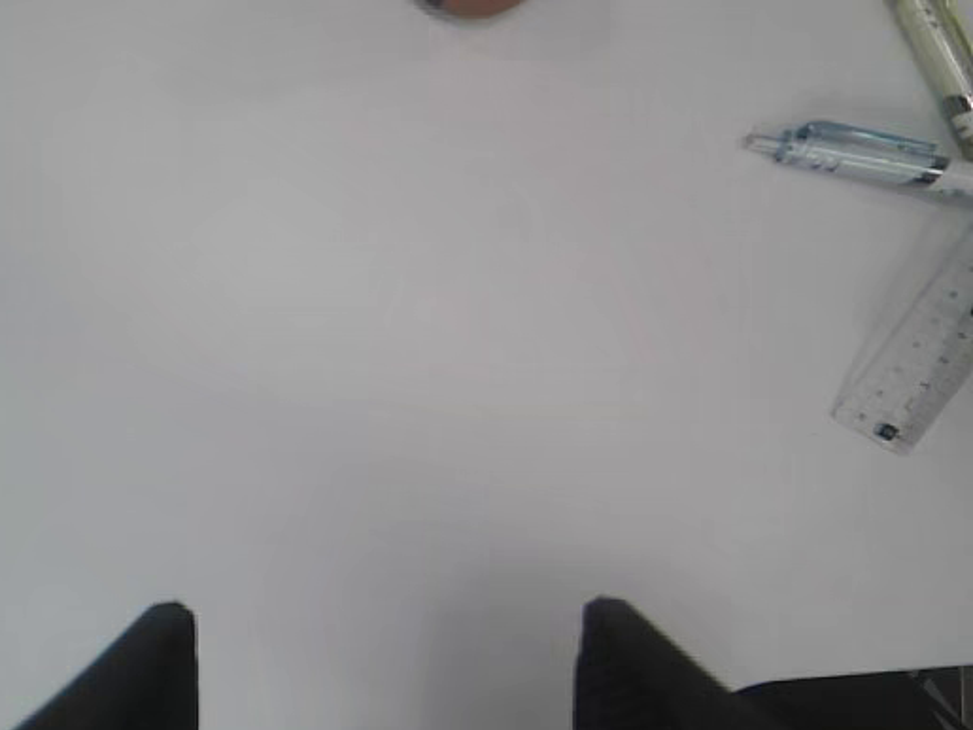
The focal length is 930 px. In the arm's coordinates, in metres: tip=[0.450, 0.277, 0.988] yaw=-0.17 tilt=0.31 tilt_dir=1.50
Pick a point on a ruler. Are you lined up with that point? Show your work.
Ruler: at (900, 392)
Where the gripper would land: (397, 471)
Offset right in the picture ≈ 0.178 m
Offset up in the picture ≈ 0.032 m
Picture right, in the arm's axes = (cos(yaw), sin(yaw)) = (cos(-0.17), sin(-0.17)) = (0.986, -0.169)
Picture up, in the arm's axes = (-sin(yaw), cos(yaw)) = (0.169, 0.986)
Move = offset right × picture right + offset up × picture up = 0.178 × (0.986, -0.169) + 0.032 × (0.169, 0.986) = (0.181, 0.001) m
New position = tip + move = (0.450, 0.277) + (0.181, 0.001) = (0.631, 0.278) m
Length of the move = √(0.181² + 0.001²) = 0.181 m
Lined up (within 0.02 m)? 0.181 ≥ 0.02, so no
